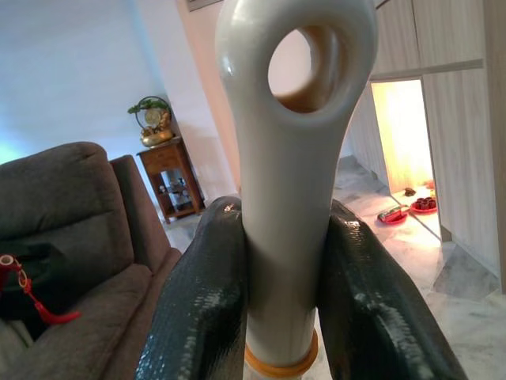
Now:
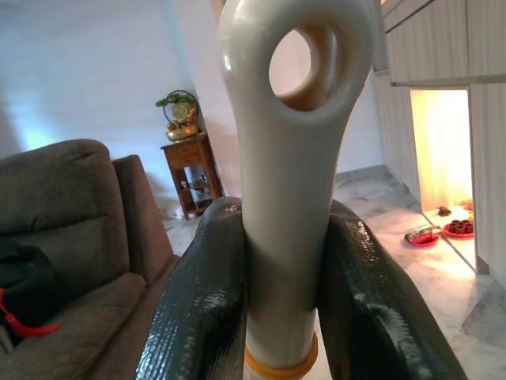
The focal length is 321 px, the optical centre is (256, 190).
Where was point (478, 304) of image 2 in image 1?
[445, 266]
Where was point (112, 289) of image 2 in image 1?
[122, 279]
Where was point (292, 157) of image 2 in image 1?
moved
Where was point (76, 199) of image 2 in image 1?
[81, 198]
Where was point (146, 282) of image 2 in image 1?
[151, 272]
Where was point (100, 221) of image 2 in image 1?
[105, 216]
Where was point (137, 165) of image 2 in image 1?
[132, 164]
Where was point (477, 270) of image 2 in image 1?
[442, 238]
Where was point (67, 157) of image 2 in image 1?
[70, 158]
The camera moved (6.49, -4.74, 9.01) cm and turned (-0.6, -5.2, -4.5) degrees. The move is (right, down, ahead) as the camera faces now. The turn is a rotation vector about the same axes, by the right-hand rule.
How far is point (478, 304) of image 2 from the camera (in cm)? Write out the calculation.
Match in image 1: (445, 266)
Lens distortion: small
With the camera's turn undone = (445, 266) rotated by (0.6, 5.2, 4.5) degrees = (479, 283)
Parallax in y = 283 - 304 = -21 px
Pixels from centre = 283 - 190 = 93 px
Depth = (focal length * move down - pixels from centre * move ahead) / parallax = (321 * (-4.74) - 93 * 9.01) / (-21) = (-1521.54 - 837.93) / (-21) = -2359.47 / (-21) = 112.4 cm
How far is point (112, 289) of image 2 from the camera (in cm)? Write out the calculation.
Match in image 1: (122, 279)
Lens distortion: small
With the camera's turn undone = (122, 279) rotated by (0.6, 5.2, 4.5) degrees = (149, 263)
Parallax in x = 149 - 112 = 37 px
Pixels from centre = 149 - 256 = -107 px
Depth = (focal length * move right - pixels from centre * move ahead) / parallax = (321 * 6.49 - (-107) * 9.01) / 37 = (2083.29 - (-964.07)) / 37 = 3047.36 / 37 = 82.4 cm
